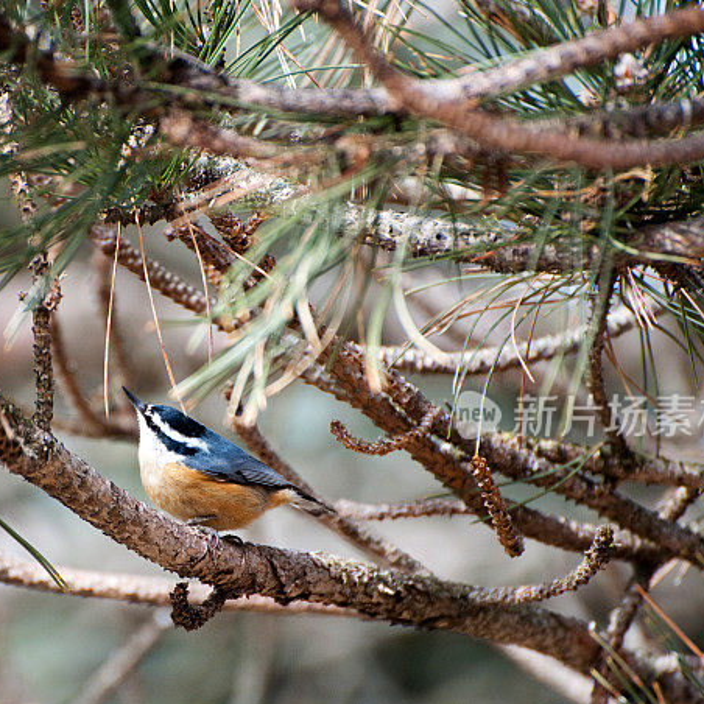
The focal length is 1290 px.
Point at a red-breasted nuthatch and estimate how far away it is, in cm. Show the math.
Position in the image: (207, 472)
Opposite edges: (122, 390), (323, 513)
Span in pixels = sqrt((323 - 122)**2 + (513 - 390)**2) = 236 px
Real span ~ 10.5 cm
Depth = focal length * real span / span in pixels = 1290 * 10.5 / 236 = 57.4 cm
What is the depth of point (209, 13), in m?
0.39
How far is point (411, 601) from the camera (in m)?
0.43
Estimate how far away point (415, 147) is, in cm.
31.7
